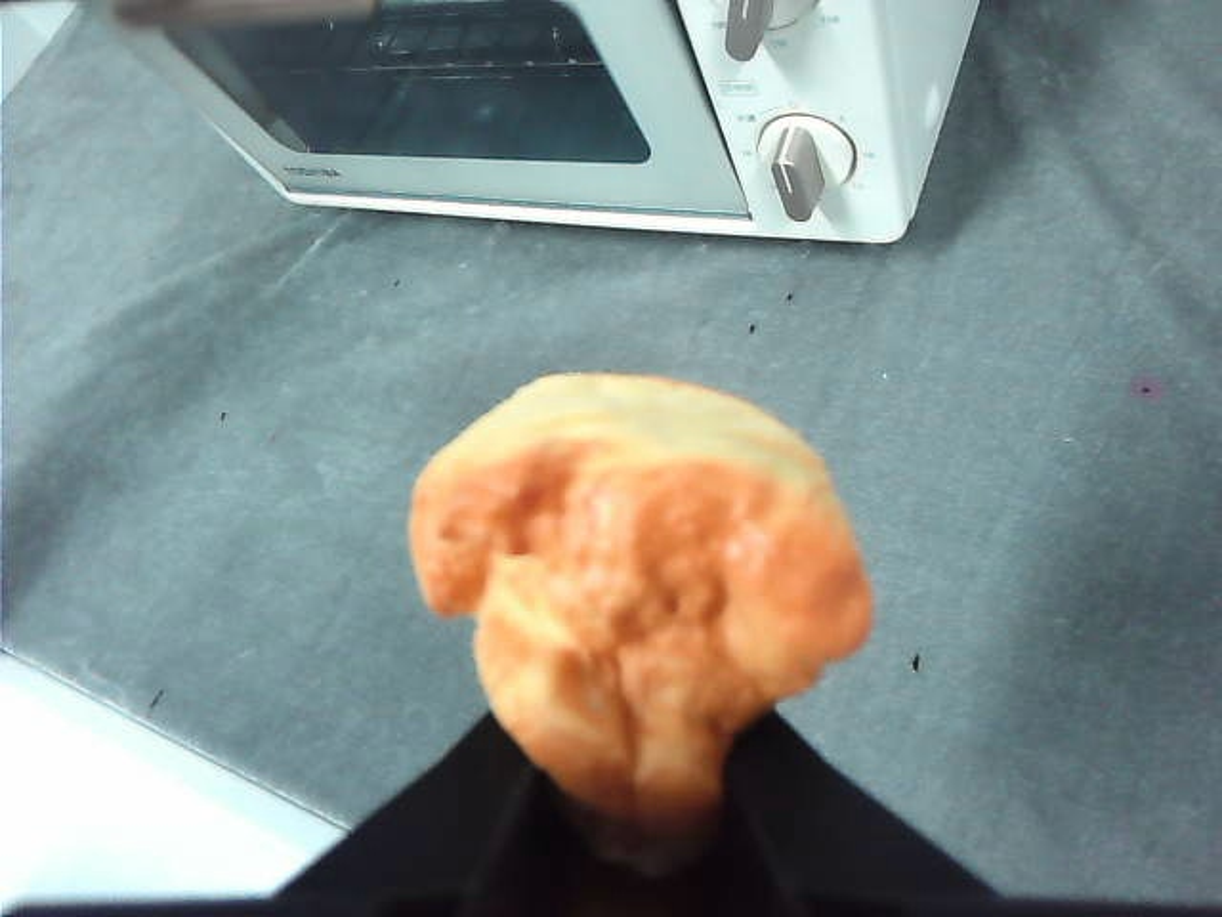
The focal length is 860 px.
**Question:** Estimate how far from the lens the golden-orange bread is. Round it. Spell it out.
**Answer:** Eight centimetres

**Question:** Estimate how far from the lens the oven is. Round it. Spell it out.
**Answer:** Twenty-nine centimetres

**Question:** Planning a pinch grasp: is the golden-orange bread narrower than the 2 centimetres finger gap?
**Answer:** No

